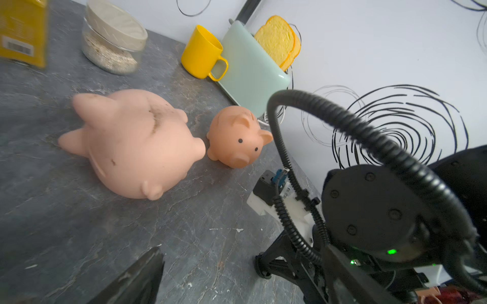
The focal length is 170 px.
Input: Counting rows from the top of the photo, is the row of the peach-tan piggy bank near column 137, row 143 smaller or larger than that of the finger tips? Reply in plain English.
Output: The row number is smaller for the peach-tan piggy bank near column 137, row 143.
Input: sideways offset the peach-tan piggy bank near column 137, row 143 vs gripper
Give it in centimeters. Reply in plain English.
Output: To be in line with the peach-tan piggy bank near column 137, row 143, the fingertips should slide 9.5 cm to the left.
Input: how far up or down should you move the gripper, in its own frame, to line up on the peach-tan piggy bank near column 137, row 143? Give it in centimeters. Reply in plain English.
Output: In the end effector's frame, the vertical correction needed to align with the peach-tan piggy bank near column 137, row 143 is 2.6 cm up.
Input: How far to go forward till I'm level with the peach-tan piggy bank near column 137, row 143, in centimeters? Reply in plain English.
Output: For the fingertips to be even with the peach-tan piggy bank near column 137, row 143, the arm must advance 8.0 cm.
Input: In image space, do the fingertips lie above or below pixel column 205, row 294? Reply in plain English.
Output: The fingertips appear above pixel column 205, row 294 in the picture.
